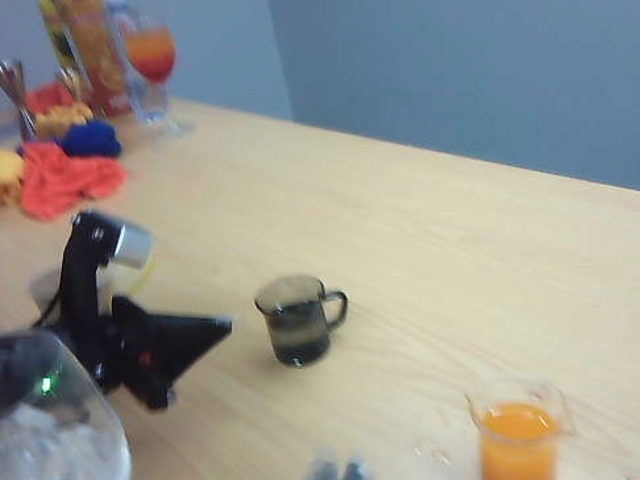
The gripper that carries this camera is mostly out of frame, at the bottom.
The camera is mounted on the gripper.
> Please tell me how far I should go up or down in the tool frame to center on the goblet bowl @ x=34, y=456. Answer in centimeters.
12.4 cm down
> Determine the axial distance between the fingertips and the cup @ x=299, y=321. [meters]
About 0.325 m
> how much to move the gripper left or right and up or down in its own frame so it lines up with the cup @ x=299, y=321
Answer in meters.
0.079 m to the left, then 0.234 m down
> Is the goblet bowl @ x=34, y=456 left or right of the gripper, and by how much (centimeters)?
14.3 cm to the left
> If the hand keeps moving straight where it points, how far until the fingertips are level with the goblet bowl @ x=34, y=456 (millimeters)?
About 100 mm
